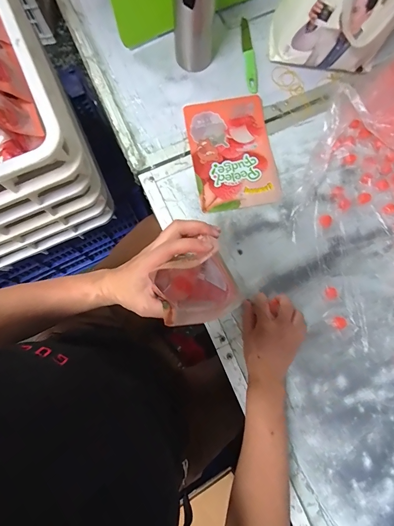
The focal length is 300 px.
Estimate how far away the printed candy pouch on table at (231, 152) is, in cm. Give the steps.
Edges: (223, 99), (244, 207)
Physical span across the line of sight ≈ 21.6 cm
Span in the image = sqrt((244 - 223)^2 + (207 - 99)^2) = 110 px
Depth = focal length * physical span / span in the image = 300 * 21.6 / 110 = 58.9 cm
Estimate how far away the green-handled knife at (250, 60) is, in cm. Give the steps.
Edges: (243, 17), (254, 93)
Physical span across the line of sight ≈ 16.3 cm
Span in the image = sqrt((254 - 243)^2 + (93 - 17)^2) = 77 px
Depth = focal length * physical span / span in the image = 300 * 16.3 / 77 = 63.5 cm
